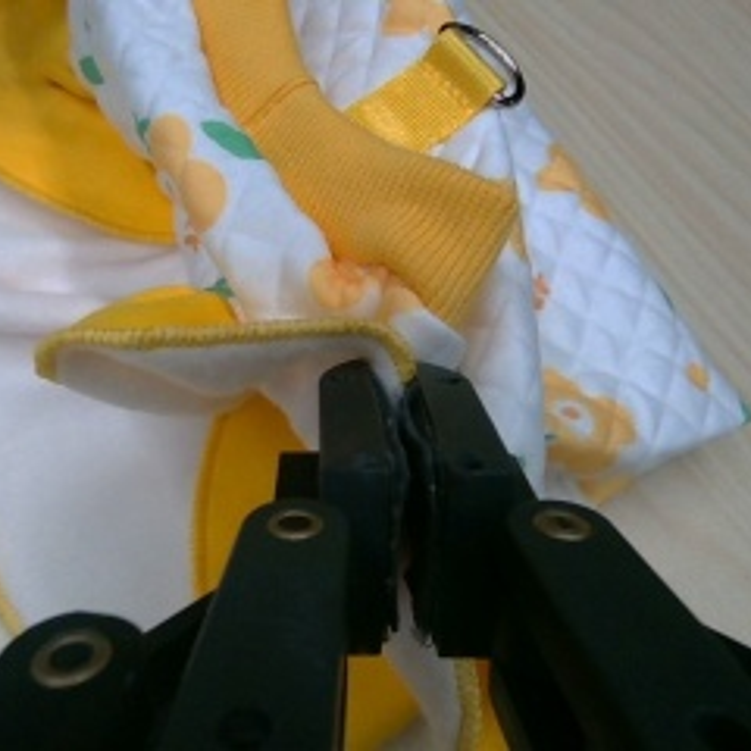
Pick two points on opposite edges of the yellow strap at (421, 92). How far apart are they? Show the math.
Actual size ~ 1.8 cm
Opposite edges: (404, 71), (452, 129)
Apparent size = sqrt((452 - 404)**2 + (129 - 71)**2) = 75 px
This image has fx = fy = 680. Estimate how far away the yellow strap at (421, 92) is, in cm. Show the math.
Depth = focal length * actual size / apparent size = 680 * 1.8 / 75 = 16.3 cm
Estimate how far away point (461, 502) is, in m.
0.07
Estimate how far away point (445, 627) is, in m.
0.07
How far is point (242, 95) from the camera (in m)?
0.11
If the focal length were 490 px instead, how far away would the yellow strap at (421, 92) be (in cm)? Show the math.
Depth = focal length * actual size / apparent size = 490 * 1.8 / 75 = 11.8 cm
